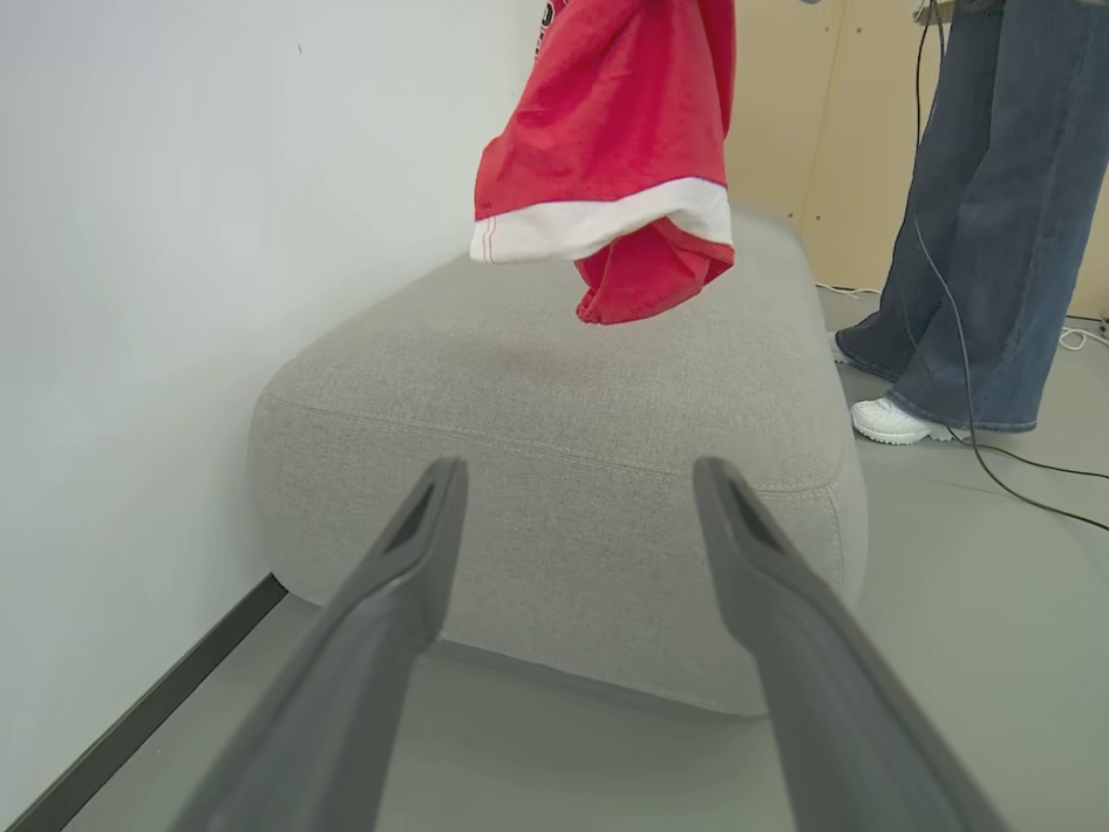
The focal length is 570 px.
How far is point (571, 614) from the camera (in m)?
0.456
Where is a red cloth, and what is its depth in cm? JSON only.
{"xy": [599, 171], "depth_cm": 31.0}
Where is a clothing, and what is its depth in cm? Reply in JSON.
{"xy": [1042, 50], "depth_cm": 72.3}
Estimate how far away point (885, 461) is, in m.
0.987
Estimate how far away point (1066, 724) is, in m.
0.578
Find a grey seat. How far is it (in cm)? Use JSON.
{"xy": [578, 408], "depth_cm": 44.4}
